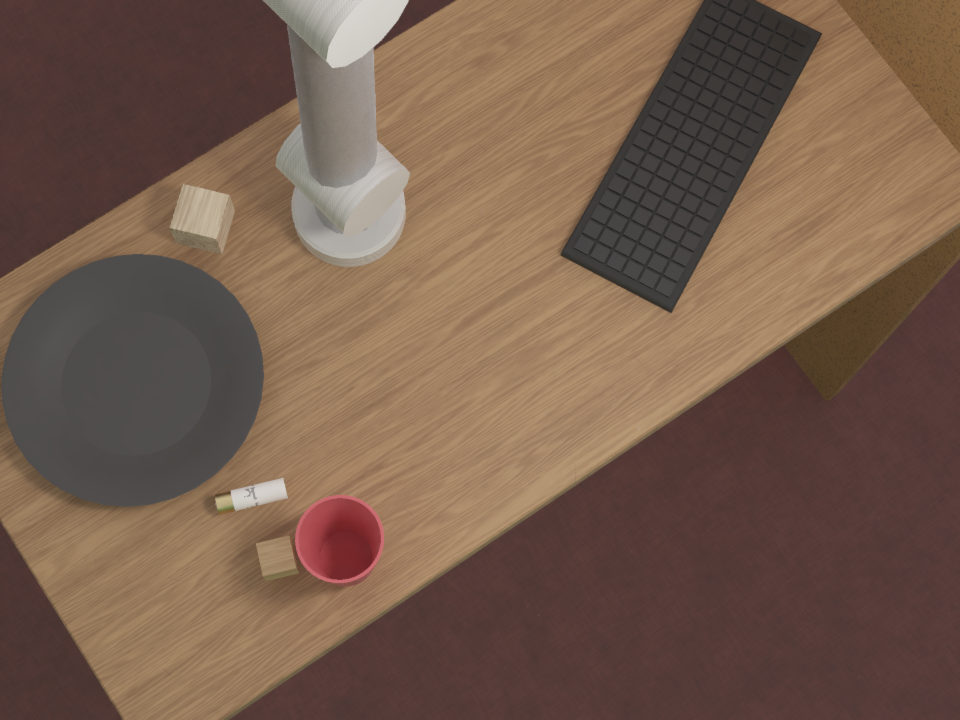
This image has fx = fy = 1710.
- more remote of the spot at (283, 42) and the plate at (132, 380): spot at (283, 42)
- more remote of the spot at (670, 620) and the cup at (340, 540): spot at (670, 620)
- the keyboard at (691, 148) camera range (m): 1.8
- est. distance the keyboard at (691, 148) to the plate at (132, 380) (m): 0.6
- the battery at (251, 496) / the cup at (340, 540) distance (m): 0.1
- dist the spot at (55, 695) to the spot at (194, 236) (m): 1.0
